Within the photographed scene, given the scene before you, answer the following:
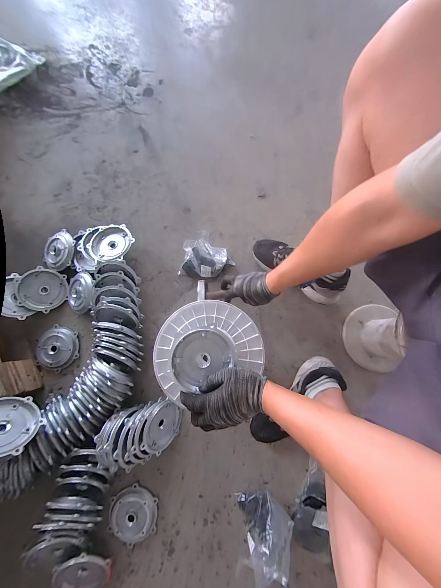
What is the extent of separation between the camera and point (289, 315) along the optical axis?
654 millimetres

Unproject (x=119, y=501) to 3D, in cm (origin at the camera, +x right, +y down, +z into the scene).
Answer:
(-27.0, 55.3, 55.6)

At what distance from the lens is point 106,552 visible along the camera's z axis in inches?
21.20

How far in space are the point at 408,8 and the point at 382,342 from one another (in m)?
0.606

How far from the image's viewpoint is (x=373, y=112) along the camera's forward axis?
28.4 centimetres

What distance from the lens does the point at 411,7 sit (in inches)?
9.21

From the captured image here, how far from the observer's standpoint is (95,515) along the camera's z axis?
0.516m

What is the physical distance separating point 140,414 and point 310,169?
942mm

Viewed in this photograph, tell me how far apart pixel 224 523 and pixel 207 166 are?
1.113 metres

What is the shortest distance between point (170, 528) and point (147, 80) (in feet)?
5.009

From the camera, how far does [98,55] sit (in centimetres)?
86.6

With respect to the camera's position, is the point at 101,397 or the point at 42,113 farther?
the point at 42,113

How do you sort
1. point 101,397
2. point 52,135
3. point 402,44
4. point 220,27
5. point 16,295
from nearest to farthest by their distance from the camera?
point 402,44
point 101,397
point 16,295
point 52,135
point 220,27

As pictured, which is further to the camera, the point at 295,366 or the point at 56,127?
the point at 56,127

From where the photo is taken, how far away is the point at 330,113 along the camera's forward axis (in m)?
0.778

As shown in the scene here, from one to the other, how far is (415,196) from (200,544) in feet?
2.906

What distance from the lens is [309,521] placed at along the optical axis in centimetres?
52.9

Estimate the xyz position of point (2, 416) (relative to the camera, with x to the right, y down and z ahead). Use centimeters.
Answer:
(-48.9, 27.5, 46.8)

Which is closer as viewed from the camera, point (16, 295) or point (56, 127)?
point (16, 295)

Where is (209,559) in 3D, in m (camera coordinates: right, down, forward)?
(-0.030, 0.710, 0.556)

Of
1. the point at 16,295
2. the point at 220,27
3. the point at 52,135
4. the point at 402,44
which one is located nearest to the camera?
the point at 402,44

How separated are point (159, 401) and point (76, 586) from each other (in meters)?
0.508

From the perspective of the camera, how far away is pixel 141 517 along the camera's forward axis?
0.556 m
